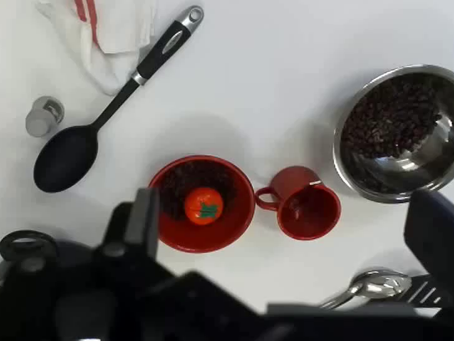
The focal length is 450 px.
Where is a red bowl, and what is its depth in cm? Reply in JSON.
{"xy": [226, 233], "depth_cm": 70.2}
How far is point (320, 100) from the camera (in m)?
0.67
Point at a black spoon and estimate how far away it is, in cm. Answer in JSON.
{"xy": [67, 159], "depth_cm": 65.9}
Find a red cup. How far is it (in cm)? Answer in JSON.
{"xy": [294, 178], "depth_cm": 68.9}
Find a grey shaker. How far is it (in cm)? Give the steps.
Pixel: (43, 117)
Edge pixels: (30, 110), (58, 125)
Size in the image = sqrt((58 - 30)**2 + (125 - 110)**2) = 32 px
True size ~ 4.2 cm
Depth = focal length * true size / size in the image = 450 * 4.2 / 32 = 59.1 cm
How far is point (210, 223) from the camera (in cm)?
71.6
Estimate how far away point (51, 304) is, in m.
0.10
